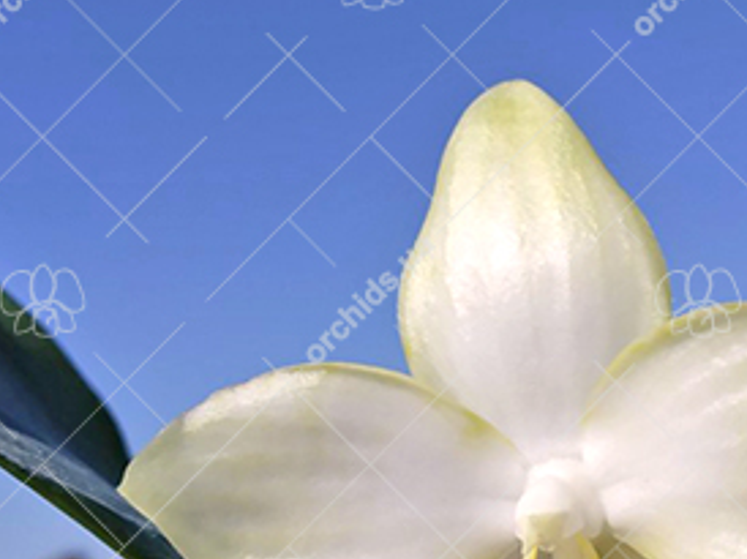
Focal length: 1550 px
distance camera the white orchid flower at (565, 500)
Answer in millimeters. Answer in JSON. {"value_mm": 117}
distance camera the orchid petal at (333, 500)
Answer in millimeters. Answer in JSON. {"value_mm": 115}
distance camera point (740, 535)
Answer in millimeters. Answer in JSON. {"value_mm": 115}
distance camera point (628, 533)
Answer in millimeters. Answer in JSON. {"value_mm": 119}
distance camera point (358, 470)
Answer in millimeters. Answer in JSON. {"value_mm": 115}
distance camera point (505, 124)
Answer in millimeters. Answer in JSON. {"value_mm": 119}
